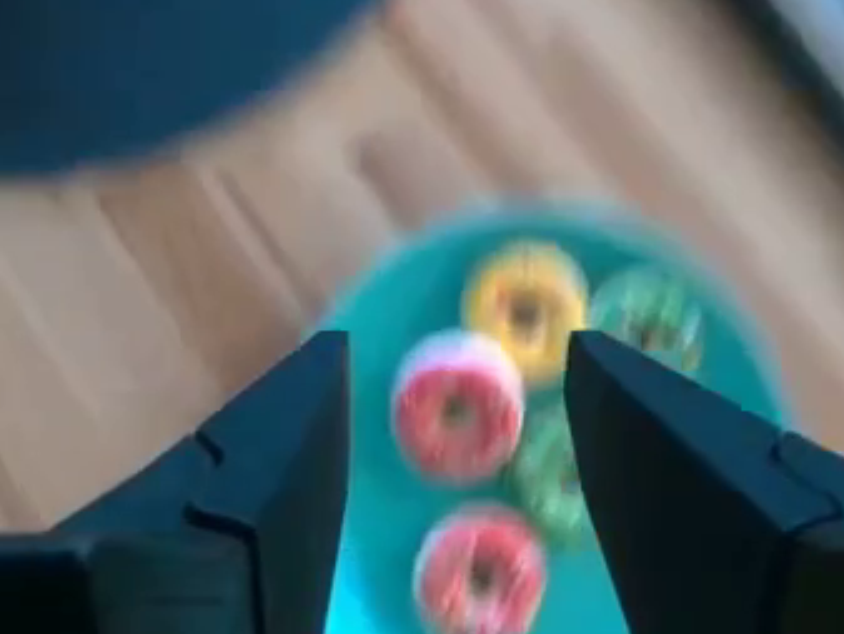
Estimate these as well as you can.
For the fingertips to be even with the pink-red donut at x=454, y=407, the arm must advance 144 millimeters.
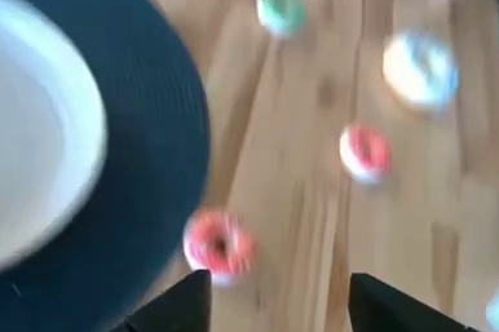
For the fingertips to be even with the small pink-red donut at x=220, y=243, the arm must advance 154 millimeters.
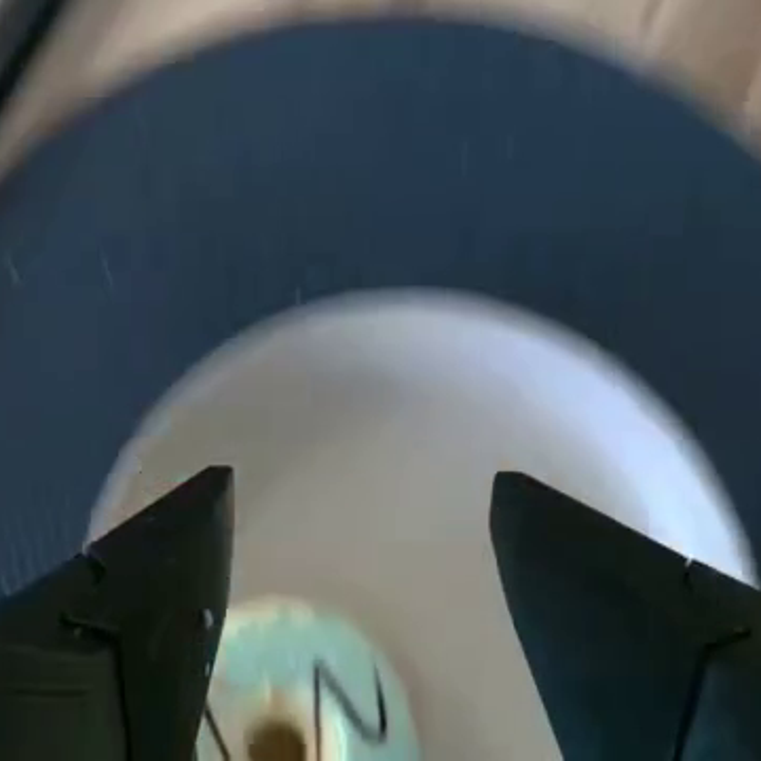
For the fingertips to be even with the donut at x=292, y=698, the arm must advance 75 millimeters.
